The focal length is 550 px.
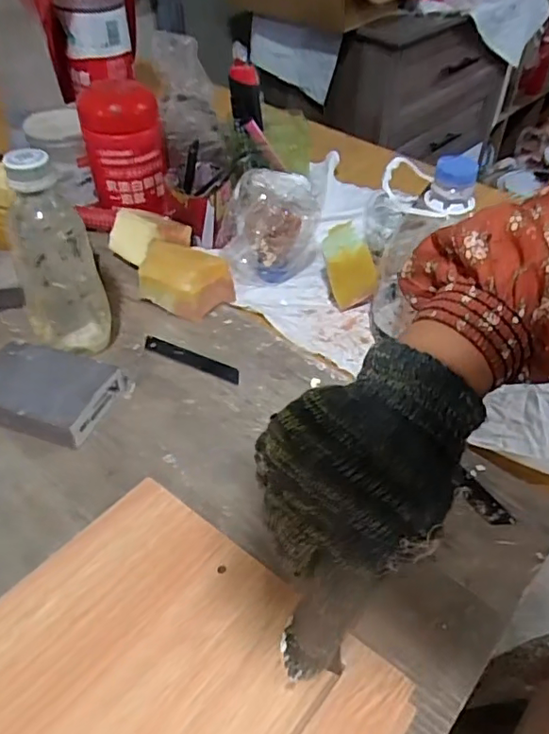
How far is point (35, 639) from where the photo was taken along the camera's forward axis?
0.866 ft

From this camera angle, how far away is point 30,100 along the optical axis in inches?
28.04

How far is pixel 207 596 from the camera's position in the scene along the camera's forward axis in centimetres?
28.1

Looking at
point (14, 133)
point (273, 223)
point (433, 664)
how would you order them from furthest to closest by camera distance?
point (14, 133) > point (273, 223) > point (433, 664)

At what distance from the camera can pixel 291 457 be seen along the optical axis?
0.237 meters

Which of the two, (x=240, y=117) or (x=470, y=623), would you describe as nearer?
(x=470, y=623)

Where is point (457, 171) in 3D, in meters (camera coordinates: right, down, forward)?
(0.136, -0.144, 0.411)

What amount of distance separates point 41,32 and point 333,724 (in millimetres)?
748

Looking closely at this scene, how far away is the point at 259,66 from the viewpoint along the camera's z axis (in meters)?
1.300

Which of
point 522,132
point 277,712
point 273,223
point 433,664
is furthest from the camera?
point 522,132

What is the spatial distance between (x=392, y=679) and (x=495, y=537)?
15.5 centimetres

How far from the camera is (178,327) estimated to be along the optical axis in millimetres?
521

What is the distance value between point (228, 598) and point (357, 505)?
107mm

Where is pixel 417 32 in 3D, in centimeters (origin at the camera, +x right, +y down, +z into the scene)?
(30.5, -70.5, 119.3)

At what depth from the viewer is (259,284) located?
22.79 inches

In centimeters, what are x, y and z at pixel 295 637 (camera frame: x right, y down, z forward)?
(1.0, 12.2, 24.5)

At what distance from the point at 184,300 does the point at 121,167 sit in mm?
188

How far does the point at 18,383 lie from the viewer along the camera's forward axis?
43.5 cm

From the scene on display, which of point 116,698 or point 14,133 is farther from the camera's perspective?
point 14,133

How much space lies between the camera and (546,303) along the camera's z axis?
0.808 feet

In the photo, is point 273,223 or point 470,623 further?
point 273,223

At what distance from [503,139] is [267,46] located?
1.367 m

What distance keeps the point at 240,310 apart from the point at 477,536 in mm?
302
